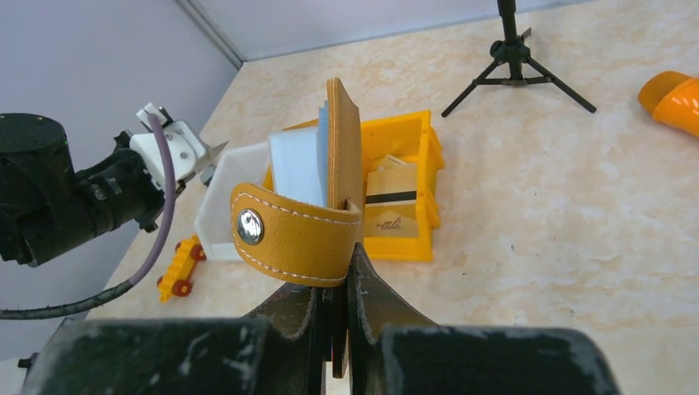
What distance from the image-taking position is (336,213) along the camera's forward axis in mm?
95

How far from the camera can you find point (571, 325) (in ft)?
1.08

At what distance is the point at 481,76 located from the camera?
0.47 m

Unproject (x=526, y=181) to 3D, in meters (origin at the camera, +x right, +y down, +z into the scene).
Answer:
(0.209, -0.022, 0.421)

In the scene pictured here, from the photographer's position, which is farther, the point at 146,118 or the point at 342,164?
the point at 146,118

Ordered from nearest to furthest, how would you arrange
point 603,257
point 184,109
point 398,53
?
point 603,257 < point 398,53 < point 184,109

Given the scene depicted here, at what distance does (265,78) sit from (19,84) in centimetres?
45.0

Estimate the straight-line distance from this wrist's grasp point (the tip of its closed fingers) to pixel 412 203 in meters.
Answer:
0.32

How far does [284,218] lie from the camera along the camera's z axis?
0.09m

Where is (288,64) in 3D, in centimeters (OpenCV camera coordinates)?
(-14.3, -31.5, 82.5)

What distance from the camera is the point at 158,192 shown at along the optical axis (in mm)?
339

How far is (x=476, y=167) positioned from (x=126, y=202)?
1.297 ft

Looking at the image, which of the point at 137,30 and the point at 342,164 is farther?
the point at 137,30

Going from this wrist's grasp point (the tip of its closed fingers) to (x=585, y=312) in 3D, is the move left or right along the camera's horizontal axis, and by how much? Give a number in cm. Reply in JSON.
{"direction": "right", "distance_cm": 22.5}

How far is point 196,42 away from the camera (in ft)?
2.92

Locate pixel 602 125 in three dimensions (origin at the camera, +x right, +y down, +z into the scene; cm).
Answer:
(29.6, -8.7, 41.2)

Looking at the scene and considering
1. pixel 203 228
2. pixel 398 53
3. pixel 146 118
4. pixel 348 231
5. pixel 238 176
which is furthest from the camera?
pixel 398 53

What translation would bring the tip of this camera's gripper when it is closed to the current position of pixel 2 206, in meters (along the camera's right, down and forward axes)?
(-0.247, -0.015, 0.106)

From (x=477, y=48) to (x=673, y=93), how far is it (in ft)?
0.94

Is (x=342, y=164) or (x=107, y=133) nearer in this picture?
(x=342, y=164)

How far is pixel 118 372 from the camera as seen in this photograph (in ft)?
0.10

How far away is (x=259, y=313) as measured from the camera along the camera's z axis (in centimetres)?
7.8

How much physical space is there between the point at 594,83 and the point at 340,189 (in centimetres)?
47.6

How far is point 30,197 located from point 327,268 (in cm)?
28.4

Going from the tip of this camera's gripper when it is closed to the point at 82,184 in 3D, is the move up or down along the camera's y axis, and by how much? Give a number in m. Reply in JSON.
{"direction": "up", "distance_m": 0.033}

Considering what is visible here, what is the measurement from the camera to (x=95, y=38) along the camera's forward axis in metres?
0.71

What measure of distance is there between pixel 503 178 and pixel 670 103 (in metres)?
0.17
